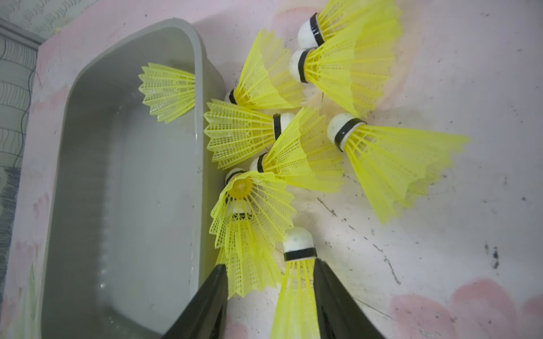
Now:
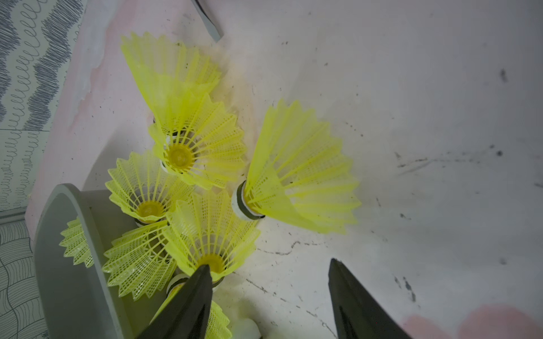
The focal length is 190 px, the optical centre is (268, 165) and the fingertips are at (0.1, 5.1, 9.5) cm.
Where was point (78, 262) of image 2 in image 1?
[147, 103]
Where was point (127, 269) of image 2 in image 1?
[225, 130]
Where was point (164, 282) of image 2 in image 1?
[236, 162]
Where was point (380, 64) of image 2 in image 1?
out of view
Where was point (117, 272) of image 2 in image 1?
[216, 126]
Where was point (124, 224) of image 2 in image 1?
[217, 94]
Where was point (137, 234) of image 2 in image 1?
[239, 108]
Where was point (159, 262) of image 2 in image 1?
[248, 145]
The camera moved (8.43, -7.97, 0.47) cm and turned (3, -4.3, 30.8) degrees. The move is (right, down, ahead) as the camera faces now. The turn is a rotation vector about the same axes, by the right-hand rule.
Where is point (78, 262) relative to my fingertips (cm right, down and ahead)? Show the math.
In image 1: (147, 103)
Lens distortion: small, but non-square pixels can throw off triangulation
Estimated depth ≈ 20.9 cm
Right of the camera ≈ -21.0 cm
Down from the camera ≈ 9.9 cm
From the fingertips = (right, down, depth) − fingertips = (-21.0, 9.9, 20.9) − (0.1, 5.1, 9.5) = (-21.1, 4.8, 11.4) cm
Between the fingers? no
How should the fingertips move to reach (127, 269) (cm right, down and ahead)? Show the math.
In image 1: (225, 130)
Lens distortion: small, but non-square pixels can throw off triangulation
Estimated depth ≈ 15.4 cm
Right of the camera ≈ -11.4 cm
Down from the camera ≈ 7.9 cm
From the fingertips = (right, down, depth) − fingertips = (-11.4, 7.9, 15.4) − (0.1, 5.1, 9.5) = (-11.5, 2.8, 5.9) cm
Between the fingers? no
